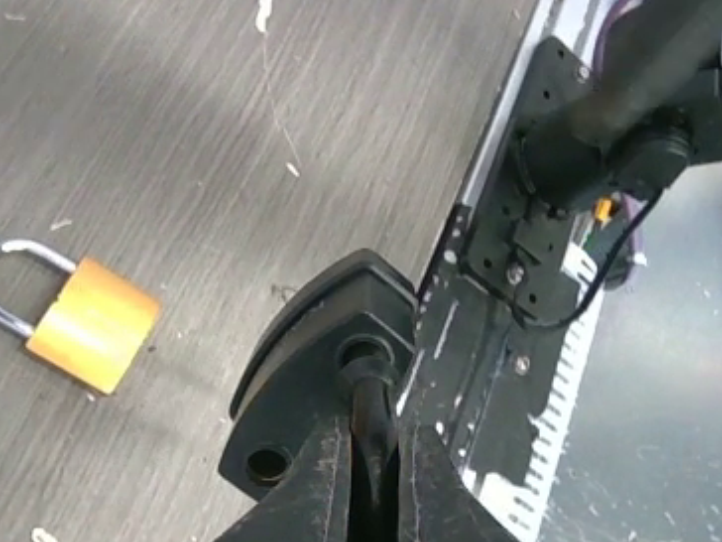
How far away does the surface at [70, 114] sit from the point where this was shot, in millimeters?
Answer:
I'd estimate 362 millimeters.
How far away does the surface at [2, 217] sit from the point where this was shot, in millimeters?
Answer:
I'd estimate 335 millimeters.
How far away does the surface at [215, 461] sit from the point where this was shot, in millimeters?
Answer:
I'd estimate 357 millimeters.
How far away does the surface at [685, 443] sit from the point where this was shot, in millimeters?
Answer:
I'd estimate 540 millimeters.
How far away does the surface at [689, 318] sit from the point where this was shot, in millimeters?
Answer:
I'd estimate 577 millimeters.
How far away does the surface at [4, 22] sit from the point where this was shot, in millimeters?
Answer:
I'd estimate 357 millimeters.
